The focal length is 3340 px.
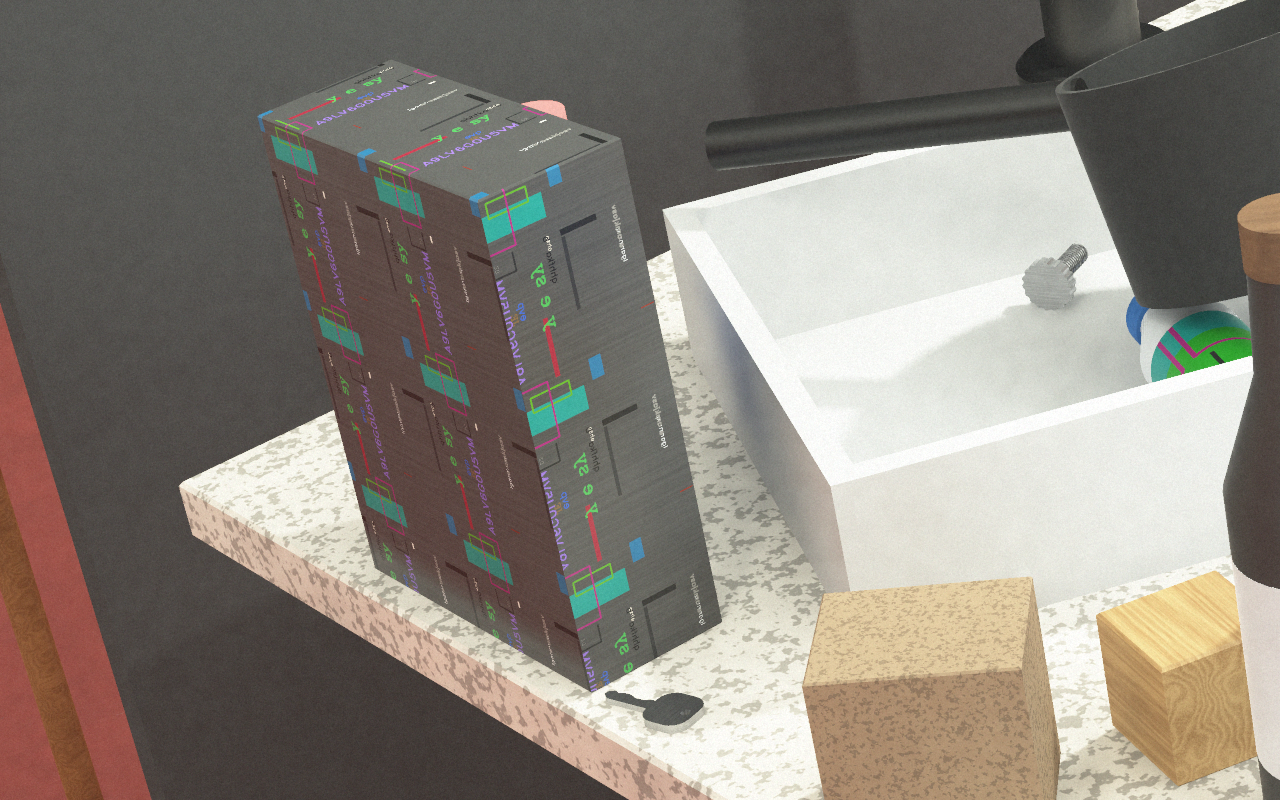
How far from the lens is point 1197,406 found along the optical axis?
4.146 feet

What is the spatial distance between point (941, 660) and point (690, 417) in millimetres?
386

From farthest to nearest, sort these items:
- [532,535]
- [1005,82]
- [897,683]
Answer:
[1005,82], [532,535], [897,683]

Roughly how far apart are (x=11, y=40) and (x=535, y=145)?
0.41m

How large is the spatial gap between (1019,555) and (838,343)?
268mm

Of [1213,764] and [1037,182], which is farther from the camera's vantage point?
[1037,182]

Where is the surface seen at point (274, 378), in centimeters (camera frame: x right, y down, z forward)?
(-18.4, -1.1, 167.9)

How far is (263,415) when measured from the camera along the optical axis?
5.513 feet

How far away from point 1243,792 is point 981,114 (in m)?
0.38

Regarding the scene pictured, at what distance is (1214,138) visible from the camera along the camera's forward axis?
130.4 centimetres

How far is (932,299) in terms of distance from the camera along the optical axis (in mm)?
1544

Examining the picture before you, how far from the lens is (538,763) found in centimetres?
184.3

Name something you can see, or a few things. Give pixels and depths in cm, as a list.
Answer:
- box (932, 694): 111.7 cm

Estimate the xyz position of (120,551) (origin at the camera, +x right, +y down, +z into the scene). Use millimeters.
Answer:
(-257, 75, 1652)

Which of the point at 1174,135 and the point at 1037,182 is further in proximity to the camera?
the point at 1037,182

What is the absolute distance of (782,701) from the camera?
4.133ft

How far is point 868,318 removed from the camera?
1.54 metres

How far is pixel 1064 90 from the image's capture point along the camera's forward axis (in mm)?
1371
